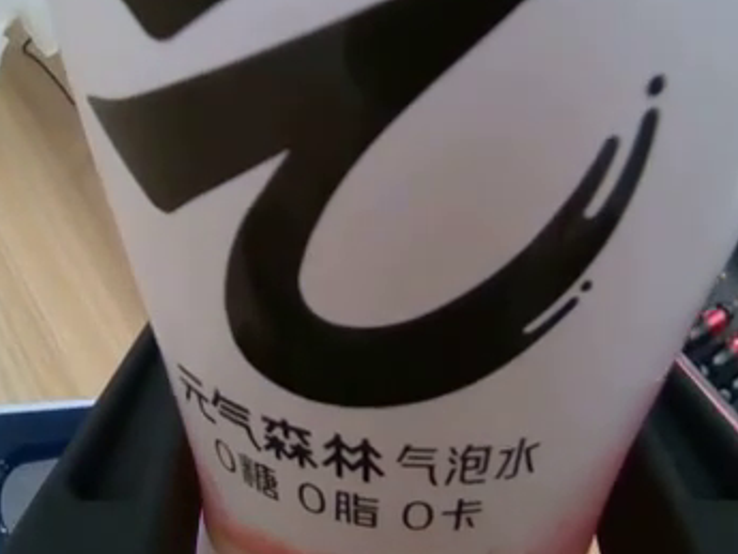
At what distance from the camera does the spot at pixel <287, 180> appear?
Depth: 5.2 cm.
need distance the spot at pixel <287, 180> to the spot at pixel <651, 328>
They're about 3.5 cm apart.
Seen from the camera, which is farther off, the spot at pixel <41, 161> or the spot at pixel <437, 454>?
The spot at pixel <41, 161> is more distant.
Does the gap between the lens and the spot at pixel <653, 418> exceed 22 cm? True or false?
false
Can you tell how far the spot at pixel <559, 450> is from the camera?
It's about 7.0 cm away.
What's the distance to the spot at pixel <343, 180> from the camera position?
Its depth is about 5.2 cm.
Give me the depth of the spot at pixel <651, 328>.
I'd say 6.3 cm.
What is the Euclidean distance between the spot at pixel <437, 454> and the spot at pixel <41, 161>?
roughly 39.4 cm
